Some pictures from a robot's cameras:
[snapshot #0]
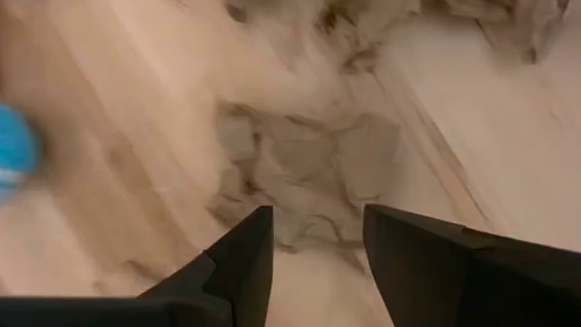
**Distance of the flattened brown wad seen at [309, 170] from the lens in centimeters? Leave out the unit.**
16.3

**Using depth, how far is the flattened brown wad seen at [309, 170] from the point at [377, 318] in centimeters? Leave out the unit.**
7.2

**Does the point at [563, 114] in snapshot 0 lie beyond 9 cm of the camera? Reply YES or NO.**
YES

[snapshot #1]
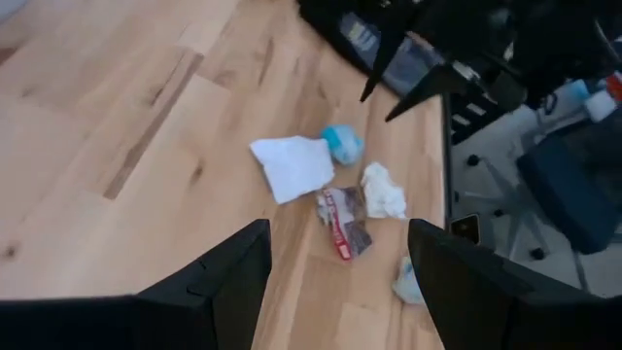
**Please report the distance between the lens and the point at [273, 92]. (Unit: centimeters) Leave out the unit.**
38.8

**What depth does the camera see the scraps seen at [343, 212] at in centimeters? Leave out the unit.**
34.3

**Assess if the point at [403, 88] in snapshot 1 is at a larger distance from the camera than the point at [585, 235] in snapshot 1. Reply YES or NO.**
NO

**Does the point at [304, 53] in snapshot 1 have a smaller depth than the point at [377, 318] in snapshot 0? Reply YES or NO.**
NO

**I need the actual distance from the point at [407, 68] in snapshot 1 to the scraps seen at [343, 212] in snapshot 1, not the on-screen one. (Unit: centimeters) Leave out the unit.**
29.5

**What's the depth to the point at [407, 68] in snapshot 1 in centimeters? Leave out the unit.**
50.7

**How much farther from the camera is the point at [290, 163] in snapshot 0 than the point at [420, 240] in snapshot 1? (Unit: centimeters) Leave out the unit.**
7.1

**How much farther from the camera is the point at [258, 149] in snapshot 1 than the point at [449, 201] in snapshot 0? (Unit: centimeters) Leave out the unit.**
18.4

